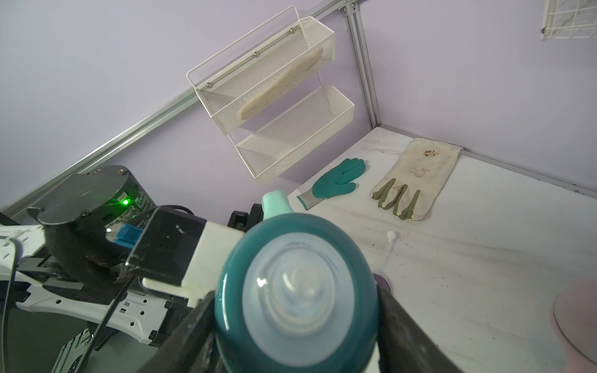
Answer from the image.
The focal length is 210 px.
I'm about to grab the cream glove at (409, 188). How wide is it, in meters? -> Looks like 0.131 m.
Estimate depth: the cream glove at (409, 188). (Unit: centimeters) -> Approximately 52.1 cm.
